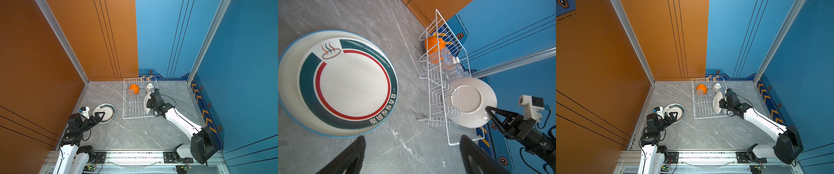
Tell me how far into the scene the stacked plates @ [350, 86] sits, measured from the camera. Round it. 8in
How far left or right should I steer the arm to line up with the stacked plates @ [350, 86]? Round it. 5in to the left
